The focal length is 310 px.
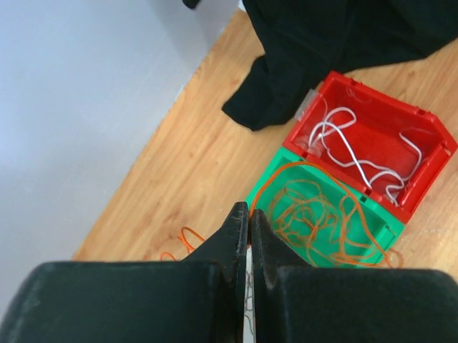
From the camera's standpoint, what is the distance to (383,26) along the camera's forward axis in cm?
42.6

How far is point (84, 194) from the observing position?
547mm

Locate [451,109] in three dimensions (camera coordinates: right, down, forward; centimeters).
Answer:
(30.4, -8.5, 39.9)

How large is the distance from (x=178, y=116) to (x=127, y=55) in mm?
142

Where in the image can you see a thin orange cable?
(311, 214)

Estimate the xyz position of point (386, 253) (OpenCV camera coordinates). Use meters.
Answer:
(0.202, 0.106, 0.379)

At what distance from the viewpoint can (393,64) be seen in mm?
443

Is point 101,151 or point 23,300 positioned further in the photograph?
point 101,151

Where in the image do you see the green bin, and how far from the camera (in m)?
[390,230], 0.360 m

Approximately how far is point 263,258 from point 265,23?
1.296ft

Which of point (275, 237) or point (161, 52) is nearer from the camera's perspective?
point (275, 237)

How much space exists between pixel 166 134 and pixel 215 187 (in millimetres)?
147

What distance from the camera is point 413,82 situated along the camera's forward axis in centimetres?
42.6

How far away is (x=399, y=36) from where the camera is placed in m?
0.415

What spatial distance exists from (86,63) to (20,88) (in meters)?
0.085

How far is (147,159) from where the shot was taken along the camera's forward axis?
585 millimetres

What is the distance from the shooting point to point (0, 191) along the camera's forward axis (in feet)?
1.433

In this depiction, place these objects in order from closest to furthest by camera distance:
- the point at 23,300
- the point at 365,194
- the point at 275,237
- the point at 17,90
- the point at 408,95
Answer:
1. the point at 23,300
2. the point at 275,237
3. the point at 365,194
4. the point at 17,90
5. the point at 408,95

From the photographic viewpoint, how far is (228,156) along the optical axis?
20.45 inches

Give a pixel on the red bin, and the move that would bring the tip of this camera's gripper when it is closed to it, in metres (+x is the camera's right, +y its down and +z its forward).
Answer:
(438,151), offset (0.245, -0.044, 0.208)
